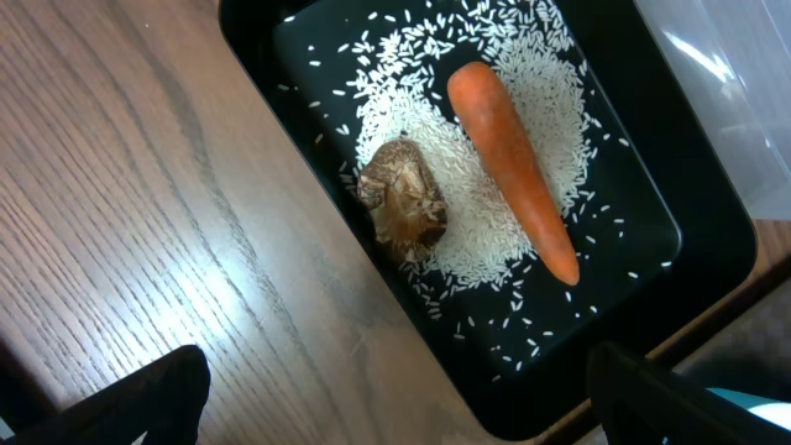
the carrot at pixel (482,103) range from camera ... 0.208 metres
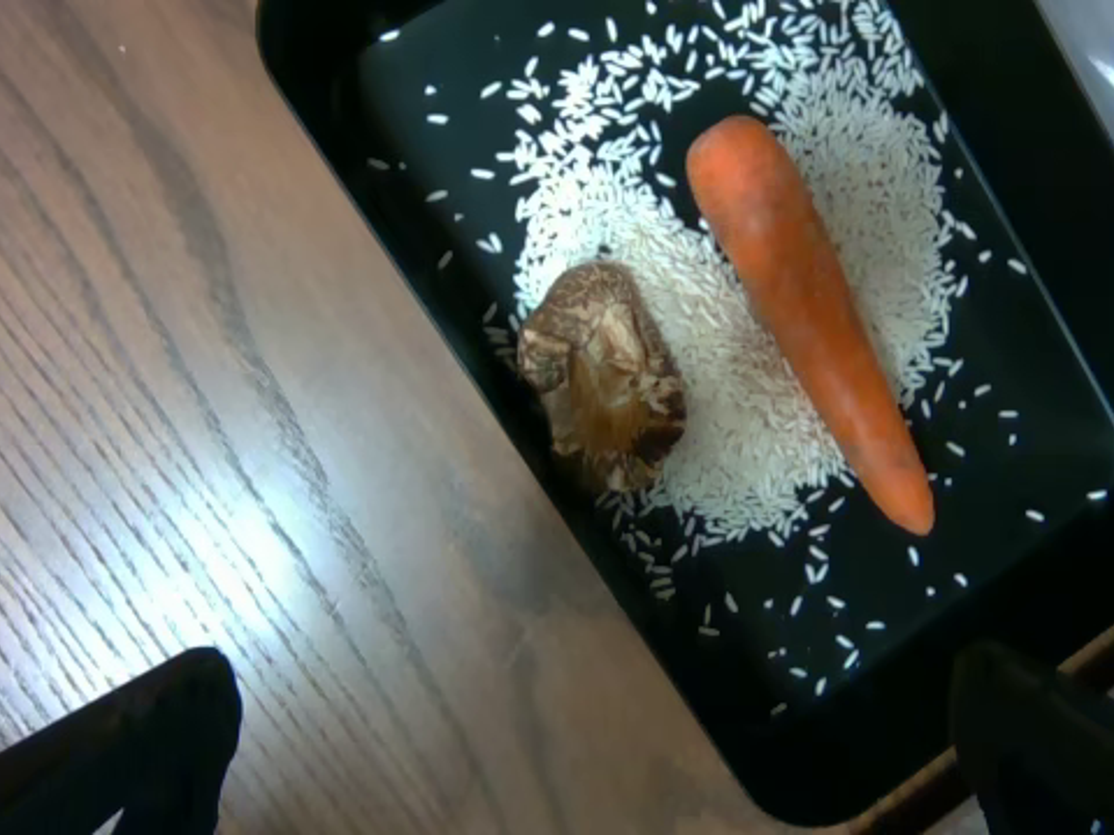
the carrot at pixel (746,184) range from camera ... 0.208 metres
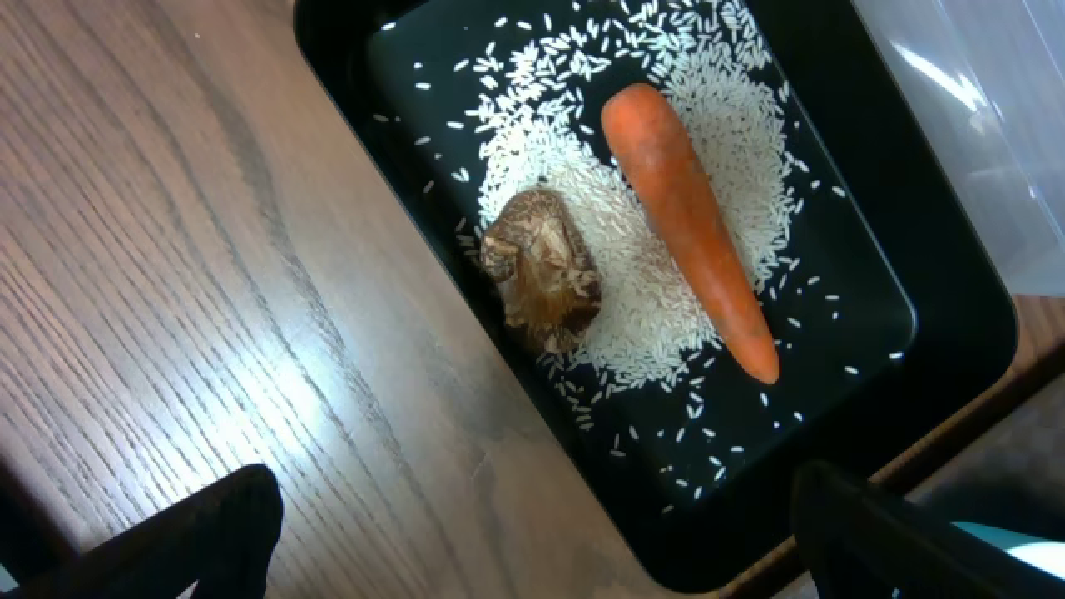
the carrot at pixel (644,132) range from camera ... 0.207 metres
